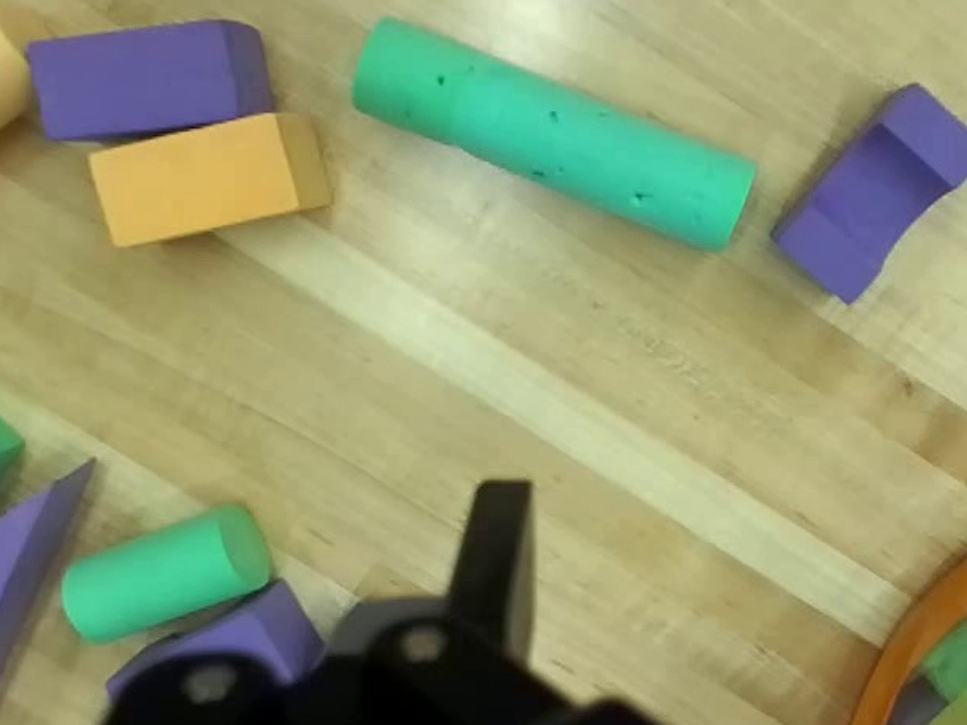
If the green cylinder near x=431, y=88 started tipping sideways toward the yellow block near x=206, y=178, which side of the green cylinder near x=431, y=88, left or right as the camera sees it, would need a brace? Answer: left
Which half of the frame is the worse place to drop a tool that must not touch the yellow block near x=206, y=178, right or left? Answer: left
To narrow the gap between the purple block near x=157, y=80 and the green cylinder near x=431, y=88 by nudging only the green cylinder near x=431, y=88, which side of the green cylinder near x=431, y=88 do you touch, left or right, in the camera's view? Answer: right
